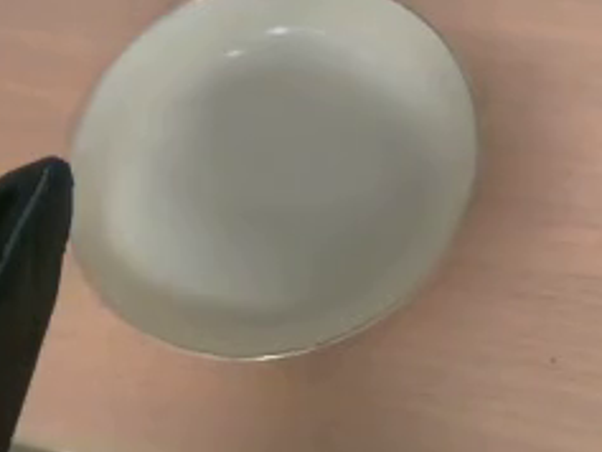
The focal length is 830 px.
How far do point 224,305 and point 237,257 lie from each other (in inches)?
0.83

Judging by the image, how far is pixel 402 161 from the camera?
0.31m

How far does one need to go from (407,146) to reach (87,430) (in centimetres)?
16.0

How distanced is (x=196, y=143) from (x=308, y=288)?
7.6 cm

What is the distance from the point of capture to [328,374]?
11.75 inches

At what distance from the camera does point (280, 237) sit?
0.31m

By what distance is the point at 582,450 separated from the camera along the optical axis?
0.887 feet

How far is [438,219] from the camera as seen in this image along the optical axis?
291 mm

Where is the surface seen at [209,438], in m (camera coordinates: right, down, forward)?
(-0.032, 0.076, 0.302)

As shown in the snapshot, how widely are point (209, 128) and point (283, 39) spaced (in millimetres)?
47

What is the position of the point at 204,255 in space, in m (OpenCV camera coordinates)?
(-0.035, 0.011, 0.312)

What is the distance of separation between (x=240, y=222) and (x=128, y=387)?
2.94 inches

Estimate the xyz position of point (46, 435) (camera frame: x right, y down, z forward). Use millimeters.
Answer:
(-95, 79, 318)

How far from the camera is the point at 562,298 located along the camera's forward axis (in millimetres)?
287

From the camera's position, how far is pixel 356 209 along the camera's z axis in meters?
0.31

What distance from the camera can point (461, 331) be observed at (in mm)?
292

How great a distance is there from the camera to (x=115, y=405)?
0.32 m

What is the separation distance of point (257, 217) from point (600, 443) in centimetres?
14.5
